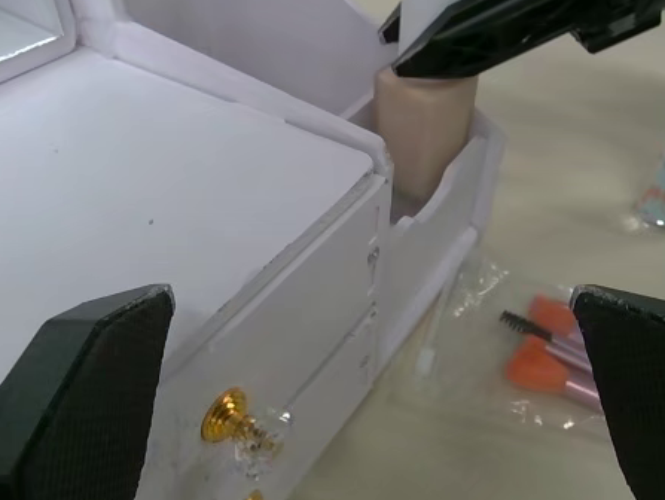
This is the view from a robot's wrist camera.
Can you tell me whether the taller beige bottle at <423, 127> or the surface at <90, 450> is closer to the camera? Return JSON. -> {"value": "surface at <90, 450>"}
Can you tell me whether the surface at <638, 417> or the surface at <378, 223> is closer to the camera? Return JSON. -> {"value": "surface at <638, 417>"}
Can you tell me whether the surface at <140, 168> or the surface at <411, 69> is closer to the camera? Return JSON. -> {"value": "surface at <140, 168>"}
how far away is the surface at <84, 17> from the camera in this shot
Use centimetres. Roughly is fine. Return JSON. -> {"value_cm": 20}
